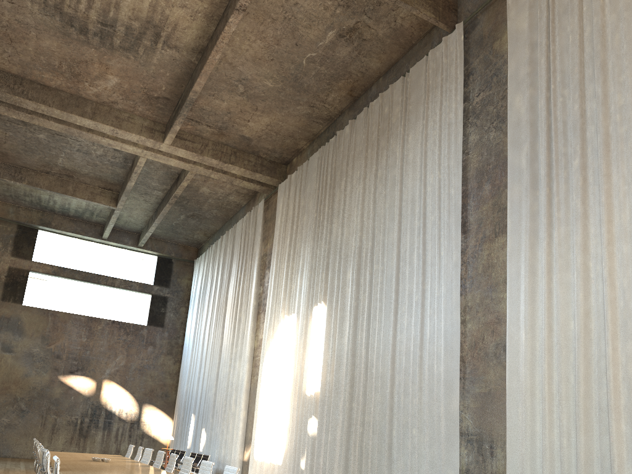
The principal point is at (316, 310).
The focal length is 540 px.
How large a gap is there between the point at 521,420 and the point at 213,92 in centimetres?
1042

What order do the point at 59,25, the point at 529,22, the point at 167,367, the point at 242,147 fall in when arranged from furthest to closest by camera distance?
1. the point at 167,367
2. the point at 242,147
3. the point at 59,25
4. the point at 529,22

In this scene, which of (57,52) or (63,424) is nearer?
(57,52)

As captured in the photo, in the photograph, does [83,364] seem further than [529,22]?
Yes

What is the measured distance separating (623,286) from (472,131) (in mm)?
4096

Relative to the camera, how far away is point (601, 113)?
21.4 feet

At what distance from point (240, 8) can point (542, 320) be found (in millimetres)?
7555

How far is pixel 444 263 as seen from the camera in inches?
341

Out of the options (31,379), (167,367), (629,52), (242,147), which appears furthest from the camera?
(167,367)

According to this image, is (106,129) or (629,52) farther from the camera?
(106,129)

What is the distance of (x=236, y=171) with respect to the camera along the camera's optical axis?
15.7m

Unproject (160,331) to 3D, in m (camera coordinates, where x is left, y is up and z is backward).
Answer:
(6.59, -0.88, -23.03)

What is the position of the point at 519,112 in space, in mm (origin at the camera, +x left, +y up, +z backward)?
(-2936, 2854, -7830)

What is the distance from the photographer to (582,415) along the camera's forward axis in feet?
19.7

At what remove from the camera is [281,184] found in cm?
1584

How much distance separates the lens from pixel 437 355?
27.6ft

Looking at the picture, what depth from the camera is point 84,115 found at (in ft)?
44.7

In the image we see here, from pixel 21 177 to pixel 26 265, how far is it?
14.8ft

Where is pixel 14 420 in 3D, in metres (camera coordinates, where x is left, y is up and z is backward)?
(11.07, -4.05, -19.91)

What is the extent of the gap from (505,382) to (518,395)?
1.44 feet

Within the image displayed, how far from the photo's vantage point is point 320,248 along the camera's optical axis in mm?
12791

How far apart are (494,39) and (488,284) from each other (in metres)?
4.17

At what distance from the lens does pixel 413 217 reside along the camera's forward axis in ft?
31.8
